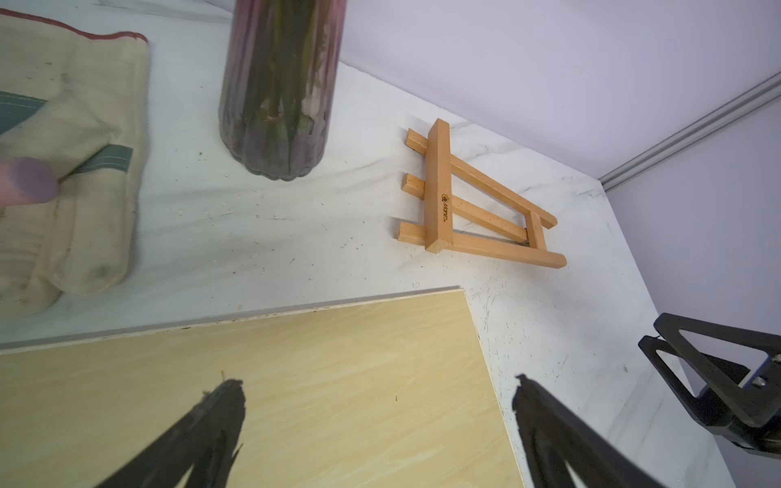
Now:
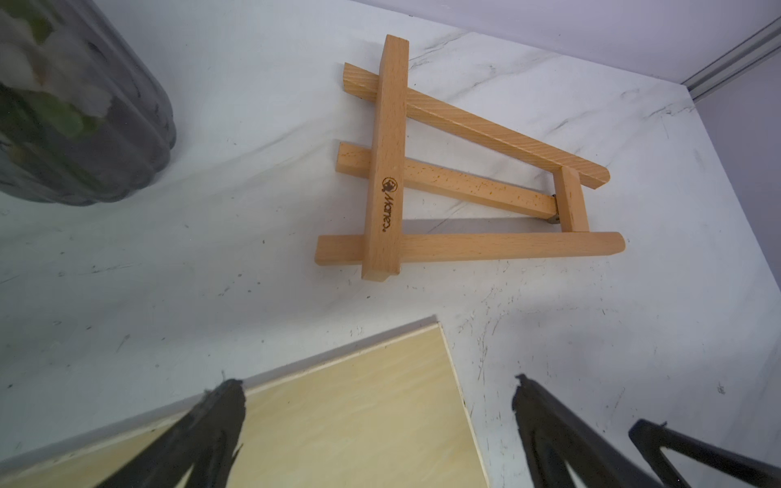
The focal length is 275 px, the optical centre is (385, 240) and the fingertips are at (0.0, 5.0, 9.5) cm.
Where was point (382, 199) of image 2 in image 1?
[442, 204]
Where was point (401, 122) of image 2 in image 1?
[448, 167]
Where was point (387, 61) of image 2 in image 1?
[439, 133]
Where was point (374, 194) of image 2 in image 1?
[437, 201]
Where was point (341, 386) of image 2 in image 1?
[411, 312]
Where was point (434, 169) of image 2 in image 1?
[458, 199]
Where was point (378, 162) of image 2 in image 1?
[438, 185]
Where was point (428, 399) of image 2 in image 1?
[459, 330]
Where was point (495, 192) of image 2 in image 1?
[492, 219]
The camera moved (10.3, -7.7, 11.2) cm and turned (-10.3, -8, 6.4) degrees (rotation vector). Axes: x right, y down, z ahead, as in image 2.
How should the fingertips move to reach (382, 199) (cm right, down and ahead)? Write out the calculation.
Match in image 1: (442, 204)
Lens distortion: small
With the camera's turn undone = (442, 204) rotated by (10.3, 8, -6.4) degrees = (479, 140)
Parallax in x = 479 - 382 = 97 px
Pixels from centre = 479 - 385 = 94 px
Depth = (focal length × move right - pixels from centre × move ahead) / parallax = (275 × 10.3 - 94 × 11.2) / 97 = (2832.5 - 1052.8) / 97 = 1779.7 / 97 = 18.3 cm
Right of the camera = (x - centre x) × depth / focal length = (382 - 385) × 18.3 / 275 = -0.2 cm
Down from the camera = (y - centre y) × depth / focal length = (199 - 240) × 18.3 / 275 = -2.7 cm
Offset = (right, down, depth) - fingertips = (-0.2, -2.7, 18.3) - (0.0, 5.0, 9.5) = (-0.2, -7.7, 8.8) cm
Between the fingers? no
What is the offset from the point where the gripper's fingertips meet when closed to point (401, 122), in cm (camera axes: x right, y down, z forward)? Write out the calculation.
Match in image 1: (448, 167)
Lens distortion: small
With the camera's turn undone = (448, 167) rotated by (10.3, 8, -6.4) degrees = (484, 96)
Parallax in x = 484 - 401 = 83 px
Pixels from centre = 484 - 385 = 99 px
Depth = (focal length × move right - pixels from centre × move ahead) / parallax = (275 × 10.3 - 99 × 11.2) / 83 = (2832.5 - 1108.8) / 83 = 1723.7 / 83 = 20.8 cm
Right of the camera ≈ 1.2 cm
Down from the camera ≈ -8.3 cm
Offset = (right, down, depth) - fingertips = (1.2, -8.3, 20.8) - (0.0, 5.0, 9.5) = (1.2, -13.3, 11.3) cm
Between the fingers? no
